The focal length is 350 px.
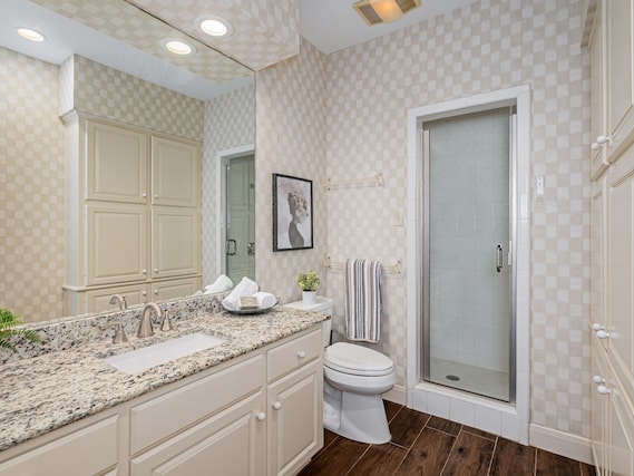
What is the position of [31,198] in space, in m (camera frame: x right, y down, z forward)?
(-1.09, -0.15, 1.29)

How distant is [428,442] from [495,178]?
178 cm

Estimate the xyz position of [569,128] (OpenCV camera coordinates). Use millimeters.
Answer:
(1440, -624, 2059)

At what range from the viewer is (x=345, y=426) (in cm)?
225

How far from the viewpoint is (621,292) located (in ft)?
4.06

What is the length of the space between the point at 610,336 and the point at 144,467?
173cm

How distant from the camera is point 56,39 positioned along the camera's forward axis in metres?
1.35

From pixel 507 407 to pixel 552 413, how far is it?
0.80ft

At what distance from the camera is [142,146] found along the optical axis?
1635 mm

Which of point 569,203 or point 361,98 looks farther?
point 361,98

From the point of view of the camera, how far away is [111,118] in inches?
60.5

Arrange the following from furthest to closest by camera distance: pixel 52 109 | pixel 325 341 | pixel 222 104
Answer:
pixel 325 341, pixel 222 104, pixel 52 109

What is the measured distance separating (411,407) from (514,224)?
147cm

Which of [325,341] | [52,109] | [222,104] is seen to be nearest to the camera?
[52,109]

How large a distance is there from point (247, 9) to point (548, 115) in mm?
1793

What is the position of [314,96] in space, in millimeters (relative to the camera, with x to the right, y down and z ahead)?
(-23, -1155, 2857)

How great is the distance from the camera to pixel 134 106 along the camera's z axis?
1.63 metres

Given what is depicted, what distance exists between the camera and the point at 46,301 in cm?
133

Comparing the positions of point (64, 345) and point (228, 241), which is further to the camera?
point (228, 241)

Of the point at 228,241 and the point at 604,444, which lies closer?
the point at 604,444

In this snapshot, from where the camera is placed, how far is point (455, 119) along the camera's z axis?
260cm

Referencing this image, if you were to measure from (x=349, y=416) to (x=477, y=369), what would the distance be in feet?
3.47

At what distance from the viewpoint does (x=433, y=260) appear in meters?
2.70
